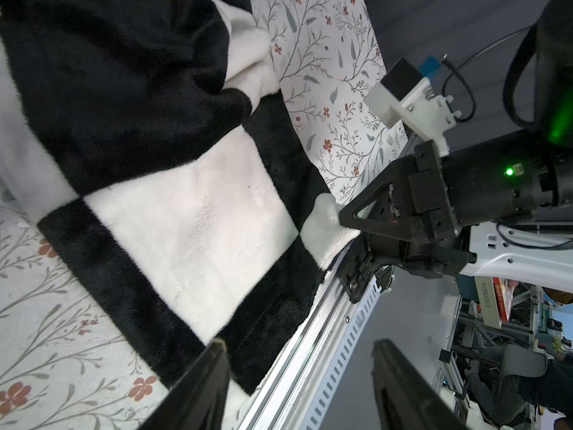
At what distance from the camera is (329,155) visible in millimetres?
358

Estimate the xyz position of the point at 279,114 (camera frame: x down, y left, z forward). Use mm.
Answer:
(-111, 7, 288)

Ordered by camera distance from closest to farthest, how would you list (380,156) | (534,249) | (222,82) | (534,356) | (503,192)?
(503,192) < (222,82) < (534,249) < (380,156) < (534,356)

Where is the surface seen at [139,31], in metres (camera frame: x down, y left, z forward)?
(-0.131, 0.111, 0.190)

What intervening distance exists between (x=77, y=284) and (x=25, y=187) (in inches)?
2.62

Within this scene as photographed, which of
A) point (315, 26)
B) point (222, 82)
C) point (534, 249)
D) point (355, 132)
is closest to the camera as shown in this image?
point (222, 82)

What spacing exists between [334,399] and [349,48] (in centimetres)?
50.8

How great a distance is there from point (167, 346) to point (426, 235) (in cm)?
22.4

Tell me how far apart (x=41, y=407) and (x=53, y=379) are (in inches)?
0.60

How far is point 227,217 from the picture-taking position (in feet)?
0.827

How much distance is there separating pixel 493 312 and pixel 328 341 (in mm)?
634

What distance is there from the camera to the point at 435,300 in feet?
2.043

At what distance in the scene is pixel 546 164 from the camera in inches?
5.68

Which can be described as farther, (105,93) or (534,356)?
(534,356)

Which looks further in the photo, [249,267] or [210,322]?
[249,267]

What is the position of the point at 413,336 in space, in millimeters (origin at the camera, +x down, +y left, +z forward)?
(250, -281, 533)

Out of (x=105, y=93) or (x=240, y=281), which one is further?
(x=240, y=281)

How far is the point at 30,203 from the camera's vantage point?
0.159 metres

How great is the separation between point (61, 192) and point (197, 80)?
122 mm

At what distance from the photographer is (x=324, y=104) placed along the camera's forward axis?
352 mm

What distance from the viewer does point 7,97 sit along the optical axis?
0.147 metres

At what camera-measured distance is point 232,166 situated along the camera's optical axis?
0.257 m

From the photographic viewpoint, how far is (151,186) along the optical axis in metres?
0.205
